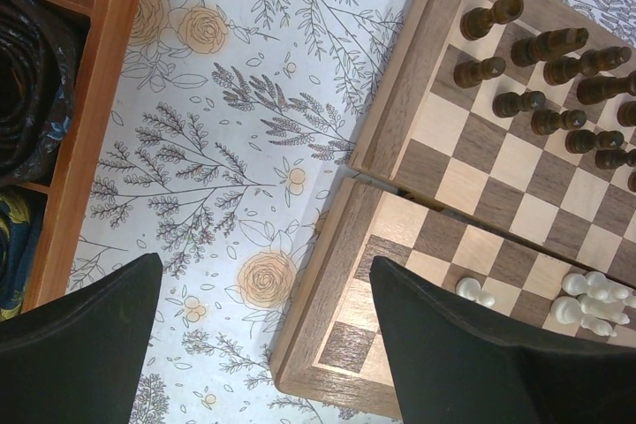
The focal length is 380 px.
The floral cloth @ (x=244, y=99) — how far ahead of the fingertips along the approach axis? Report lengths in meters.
Roughly 0.123 meters.
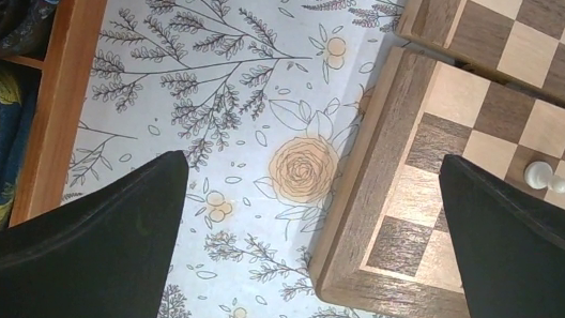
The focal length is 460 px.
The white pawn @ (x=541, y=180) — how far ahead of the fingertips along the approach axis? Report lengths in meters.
Roughly 0.052 meters.
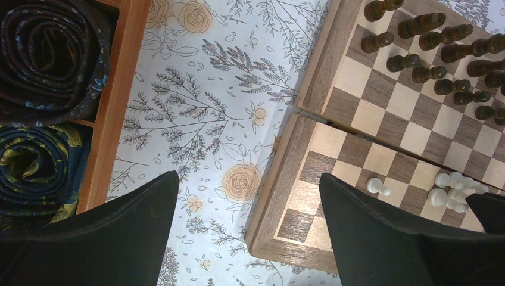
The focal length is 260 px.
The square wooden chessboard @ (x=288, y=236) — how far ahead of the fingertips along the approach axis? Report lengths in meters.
Roughly 0.011 meters.
